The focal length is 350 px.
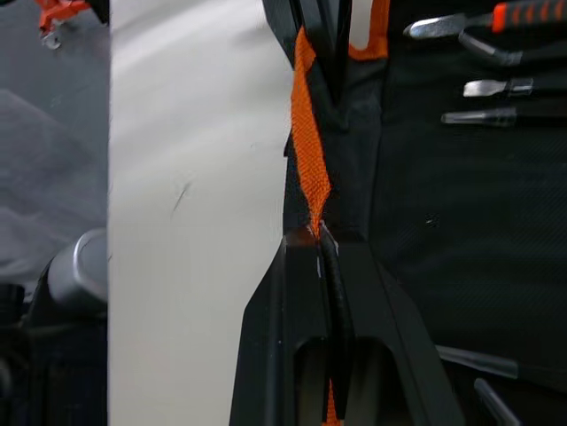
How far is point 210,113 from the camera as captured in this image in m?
0.194

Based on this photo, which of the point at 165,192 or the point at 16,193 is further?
the point at 16,193

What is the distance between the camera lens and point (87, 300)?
0.924 feet

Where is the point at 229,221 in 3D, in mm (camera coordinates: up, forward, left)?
(-5, 157, 25)

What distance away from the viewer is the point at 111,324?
5.94 inches

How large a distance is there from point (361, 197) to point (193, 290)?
0.257ft

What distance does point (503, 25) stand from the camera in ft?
0.443

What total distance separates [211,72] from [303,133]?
0.415ft

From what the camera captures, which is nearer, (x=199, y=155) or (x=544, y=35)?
(x=544, y=35)

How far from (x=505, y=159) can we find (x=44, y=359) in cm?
27.8

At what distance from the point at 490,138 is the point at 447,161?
0.67 inches

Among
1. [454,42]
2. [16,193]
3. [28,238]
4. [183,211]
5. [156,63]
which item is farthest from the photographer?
[16,193]

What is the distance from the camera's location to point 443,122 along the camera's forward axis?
13.9 centimetres

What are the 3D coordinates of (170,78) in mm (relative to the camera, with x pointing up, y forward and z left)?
(82, 220, 72)

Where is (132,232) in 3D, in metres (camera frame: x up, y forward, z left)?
(-0.011, 0.171, 0.075)

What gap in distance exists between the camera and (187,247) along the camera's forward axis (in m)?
0.158

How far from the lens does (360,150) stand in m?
0.142

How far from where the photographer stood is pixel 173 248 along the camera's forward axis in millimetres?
160

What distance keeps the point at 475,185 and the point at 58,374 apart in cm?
26.0

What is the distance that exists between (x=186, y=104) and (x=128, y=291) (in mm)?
109

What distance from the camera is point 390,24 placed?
15.6 centimetres

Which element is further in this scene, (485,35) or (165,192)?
(165,192)

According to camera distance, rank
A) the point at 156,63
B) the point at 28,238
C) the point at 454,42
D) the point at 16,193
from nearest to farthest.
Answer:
the point at 454,42
the point at 156,63
the point at 28,238
the point at 16,193
